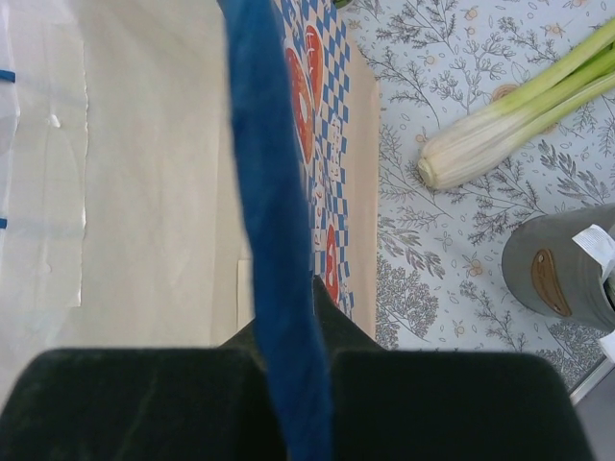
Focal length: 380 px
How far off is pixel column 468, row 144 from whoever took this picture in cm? ~36.4 centimetres.
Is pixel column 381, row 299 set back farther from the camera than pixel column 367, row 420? Yep.
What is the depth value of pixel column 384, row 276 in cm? ~40.9 centimetres.
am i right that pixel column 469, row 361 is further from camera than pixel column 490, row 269 Nope.
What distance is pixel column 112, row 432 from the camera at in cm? ~3.0 centimetres.
